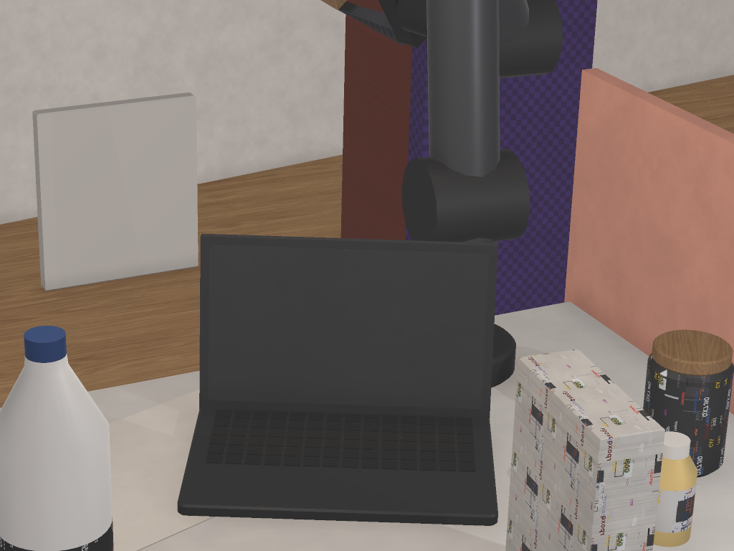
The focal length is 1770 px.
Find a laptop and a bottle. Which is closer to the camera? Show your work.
Laptop: pixel (344, 381), depth ≈ 181.7 cm
Bottle: pixel (675, 492), depth ≈ 160.3 cm
Depths: 160.3 < 181.7
Answer: bottle
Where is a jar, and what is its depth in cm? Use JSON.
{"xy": [692, 392], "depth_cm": 170.0}
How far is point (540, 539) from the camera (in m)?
1.491
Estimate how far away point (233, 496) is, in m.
1.662
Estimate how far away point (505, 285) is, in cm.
368.3
